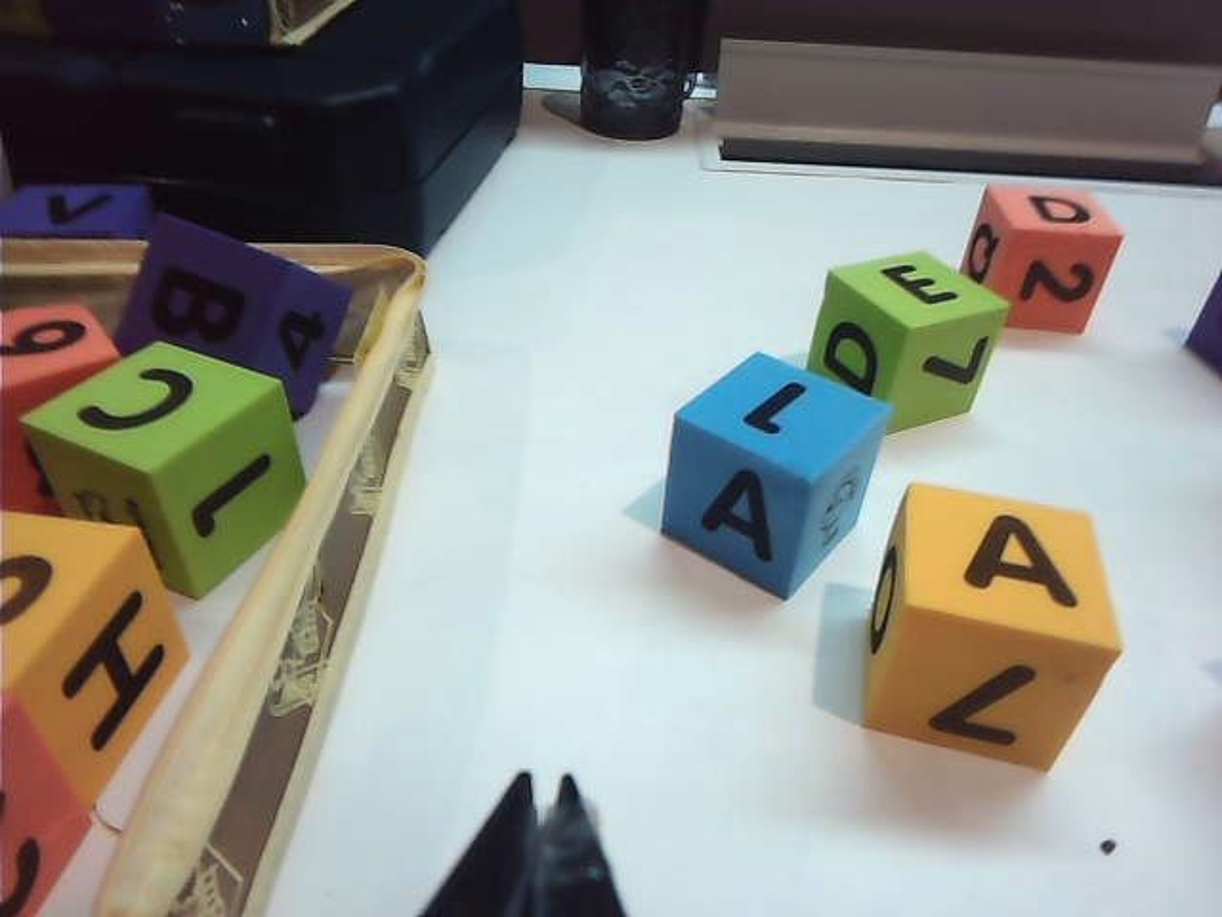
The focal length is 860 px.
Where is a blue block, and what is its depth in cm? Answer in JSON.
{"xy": [774, 472], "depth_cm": 25.4}
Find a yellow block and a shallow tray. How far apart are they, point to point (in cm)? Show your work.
Yellow block: pixel (984, 619), depth: about 20.8 cm
Shallow tray: pixel (289, 633), depth: about 20.2 cm
Gap in the image plane: about 16.4 cm
Depth gap = 20.8 - 20.2 = 0.6 cm
Total distance = sqrt(gap in the image plane^2 + depth gap^2) = sqrt(16.4^2 + 0.6^2) = 16.4 cm
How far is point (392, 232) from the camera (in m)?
0.418
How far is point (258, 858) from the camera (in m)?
0.197
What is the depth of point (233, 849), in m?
0.186
